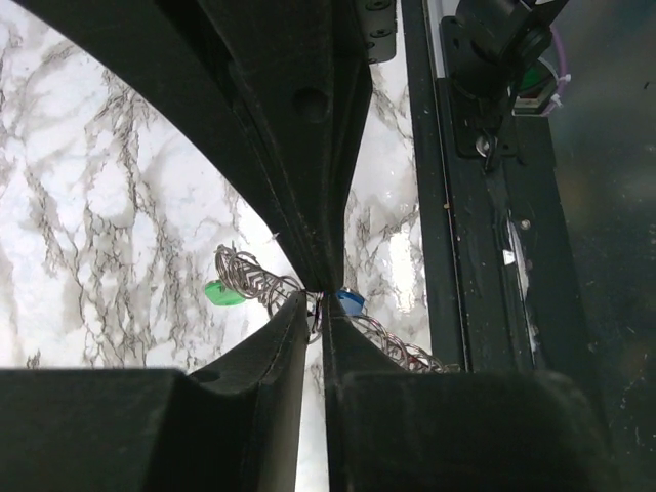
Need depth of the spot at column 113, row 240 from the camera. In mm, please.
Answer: I'd say 410 mm.
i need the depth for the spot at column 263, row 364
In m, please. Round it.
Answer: The spot at column 263, row 364 sits about 0.08 m away.
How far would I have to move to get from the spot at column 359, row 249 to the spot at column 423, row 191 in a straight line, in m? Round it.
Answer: The distance is about 0.11 m.
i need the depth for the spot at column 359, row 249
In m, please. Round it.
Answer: 0.42 m, roughly.
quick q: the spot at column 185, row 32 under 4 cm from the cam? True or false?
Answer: false
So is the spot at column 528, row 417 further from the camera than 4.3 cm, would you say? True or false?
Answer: false
